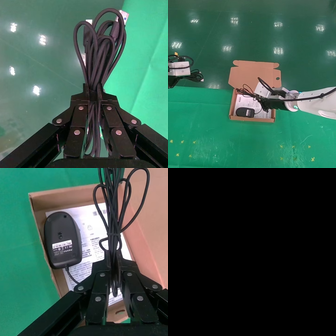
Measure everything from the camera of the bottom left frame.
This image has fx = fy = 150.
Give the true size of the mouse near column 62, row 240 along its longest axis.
about 102 mm
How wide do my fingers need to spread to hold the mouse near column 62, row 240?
about 63 mm
